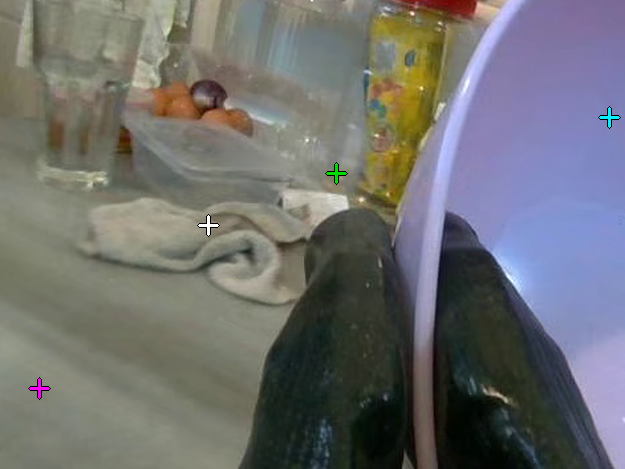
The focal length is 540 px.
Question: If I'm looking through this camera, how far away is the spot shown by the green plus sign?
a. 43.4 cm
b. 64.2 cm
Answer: b.

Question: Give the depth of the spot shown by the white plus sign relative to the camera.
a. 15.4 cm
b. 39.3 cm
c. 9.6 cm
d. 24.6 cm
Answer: b.

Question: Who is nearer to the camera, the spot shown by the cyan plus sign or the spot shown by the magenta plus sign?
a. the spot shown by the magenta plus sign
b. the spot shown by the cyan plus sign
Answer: b.

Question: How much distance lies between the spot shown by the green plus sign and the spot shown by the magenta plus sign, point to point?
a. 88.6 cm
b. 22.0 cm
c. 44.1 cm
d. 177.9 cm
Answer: c.

